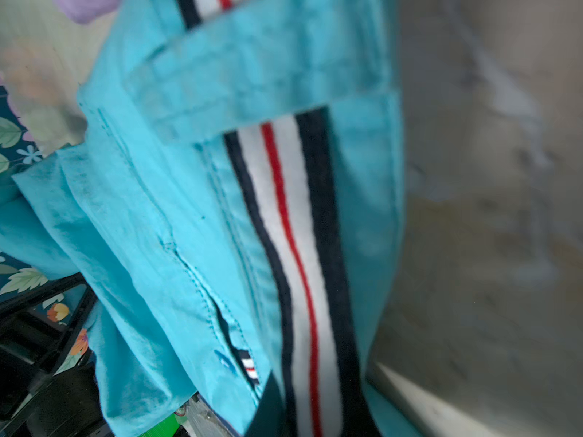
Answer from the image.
Looking at this photo, would you say the surface at [424, 353] is nearer to the camera than the surface at [60, 190]?
yes

How far is the surface at [98, 16] from where the picture was taken?
94 mm

camera to the surface at [515, 203] distance pls
45 mm

Is the surface at [426, 401] located more distant from the camera compared to the surface at [105, 227]?
no

Estimate the distance from the camera to the surface at [87, 275].
202 mm

How far is the surface at [98, 16] away from the surface at [424, 353]?
159 mm

